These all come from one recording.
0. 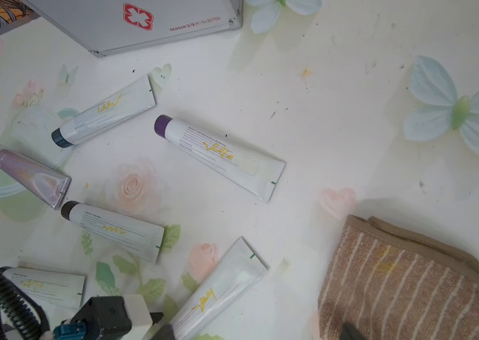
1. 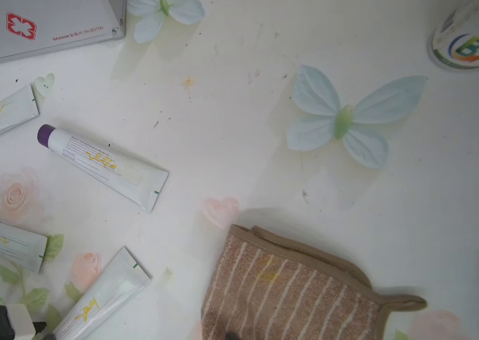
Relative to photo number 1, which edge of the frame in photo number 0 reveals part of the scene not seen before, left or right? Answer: left
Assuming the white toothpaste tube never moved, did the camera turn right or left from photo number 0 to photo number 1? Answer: right
